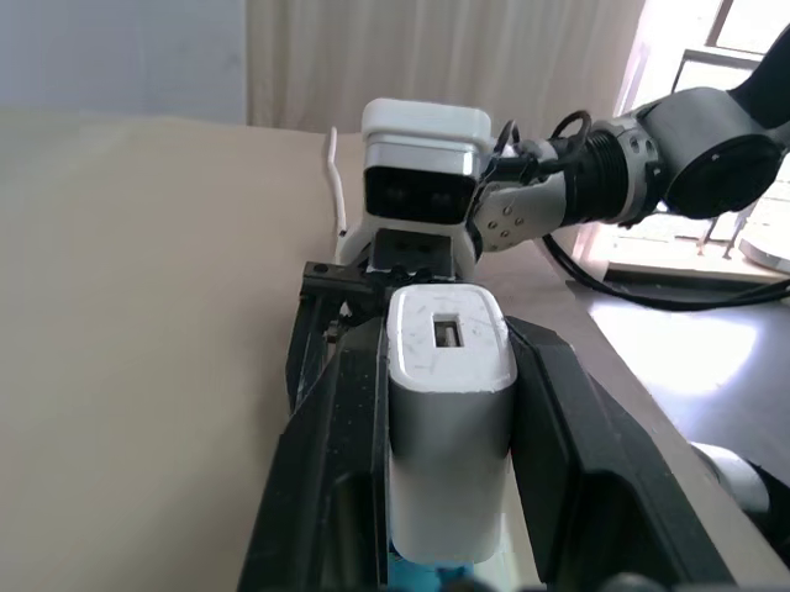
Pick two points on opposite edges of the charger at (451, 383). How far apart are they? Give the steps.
Real size: about 5.8 cm
Edge pixels: (450, 283), (455, 563)
Size in the image = sqrt((455 - 450)^2 + (563 - 283)^2) = 280 px
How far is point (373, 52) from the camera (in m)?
1.19
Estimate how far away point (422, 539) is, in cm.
9.7
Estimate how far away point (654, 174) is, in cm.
29.2
